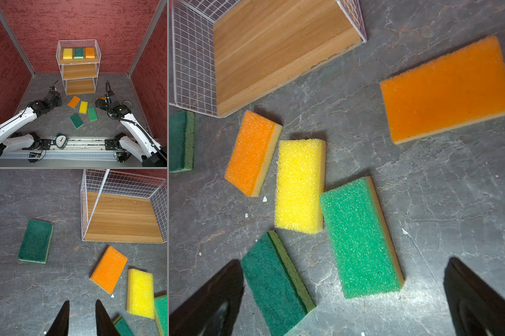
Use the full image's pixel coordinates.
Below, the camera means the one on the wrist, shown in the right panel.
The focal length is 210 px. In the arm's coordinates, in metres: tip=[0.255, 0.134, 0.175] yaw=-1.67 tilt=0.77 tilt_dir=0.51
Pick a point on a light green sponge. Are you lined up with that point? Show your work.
Light green sponge: pixel (361, 237)
Spot straight below the gripper: (410, 218)
Gap right in the picture ≈ -0.051 m
Gap up in the picture ≈ -0.021 m
Picture right, in the arm's axes = (cos(yaw), sin(yaw)) = (cos(-1.67), sin(-1.67)) = (-0.099, -0.995)
Picture up, in the arm's axes = (-sin(yaw), cos(yaw)) = (0.995, -0.099)
Move = gap right × picture right + gap up × picture up = -0.051 × (-0.099, -0.995) + (-0.021) × (0.995, -0.099) = (-0.016, 0.053) m
New position = tip + move = (0.255, 0.134) + (-0.016, 0.053) = (0.239, 0.187) m
Distance to move = √((-0.016)² + 0.053²) = 0.055 m
Lined up (within 0.02 m)? 0.055 ≥ 0.02, so no
